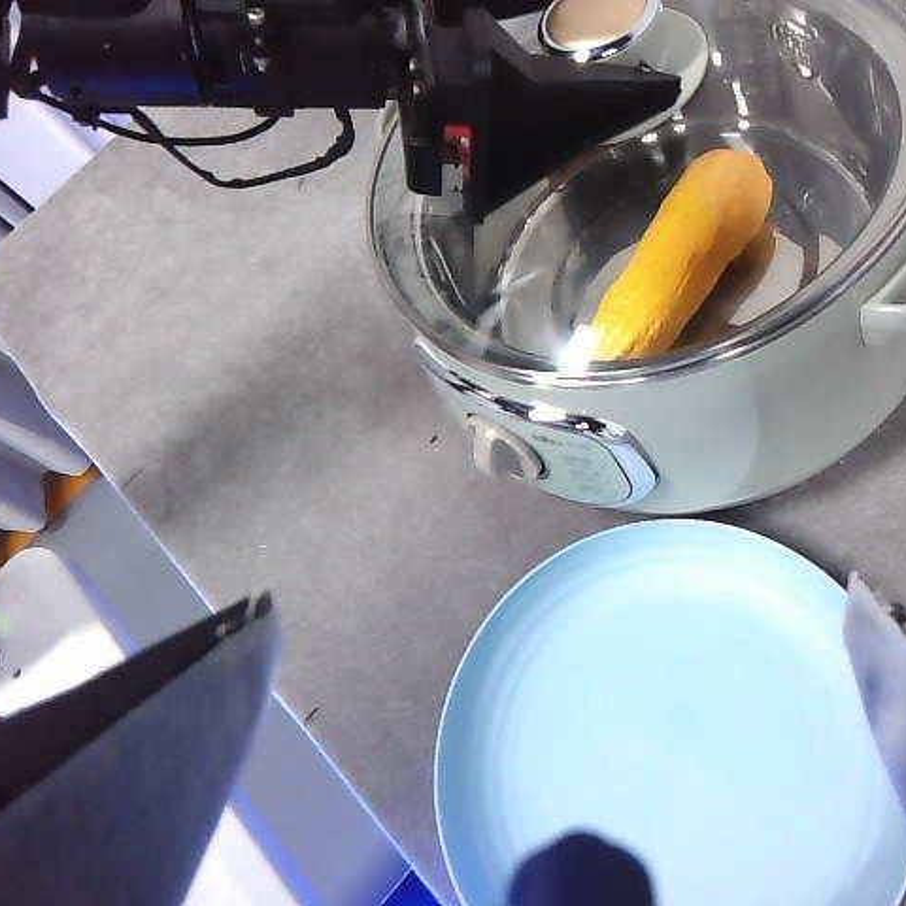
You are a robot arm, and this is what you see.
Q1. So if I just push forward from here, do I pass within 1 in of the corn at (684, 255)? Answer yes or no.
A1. No

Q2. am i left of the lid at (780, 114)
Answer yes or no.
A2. Yes

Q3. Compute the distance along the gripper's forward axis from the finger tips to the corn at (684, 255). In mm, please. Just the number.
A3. 269

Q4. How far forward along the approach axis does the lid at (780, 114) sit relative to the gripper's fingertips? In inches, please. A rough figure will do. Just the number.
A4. 13

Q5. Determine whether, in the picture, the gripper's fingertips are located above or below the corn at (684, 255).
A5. Below

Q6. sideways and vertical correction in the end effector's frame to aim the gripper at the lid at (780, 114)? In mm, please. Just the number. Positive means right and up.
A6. (105, 75)

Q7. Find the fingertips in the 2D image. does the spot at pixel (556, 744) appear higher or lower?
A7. Lower

